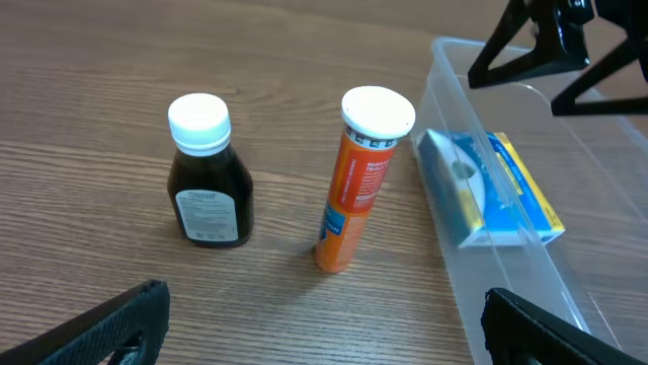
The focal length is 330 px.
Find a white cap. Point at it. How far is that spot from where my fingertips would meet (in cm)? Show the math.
Where the fingertips would meet: at (322, 300), depth ≈ 9.5 cm
White cap: at (198, 116), depth ≈ 16.5 cm
Forward = object depth - fingertip depth = 16.5 - 9.5 = 7.0 cm
Right of the fingertips ≈ -6.3 cm
Down from the fingertips ≈ -6.8 cm
Distance = √(forward² + right² + down²) = √(7.0² + (-6.3)² + (-6.8)²) = 11.6 cm
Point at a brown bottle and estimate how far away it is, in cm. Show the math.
Position in the image: (210, 180)
Edges: (171, 170), (247, 170)
Apparent size = 247 - 171 = 76 px
Real size ≈ 4.3 cm
Distance = focal length · real size / apparent size = 330 · 4.3 / 76 = 18.7 cm
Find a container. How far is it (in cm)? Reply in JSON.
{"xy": [579, 274], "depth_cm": 26.8}
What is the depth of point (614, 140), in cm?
26.1
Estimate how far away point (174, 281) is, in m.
0.218
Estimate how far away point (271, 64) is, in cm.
41.7
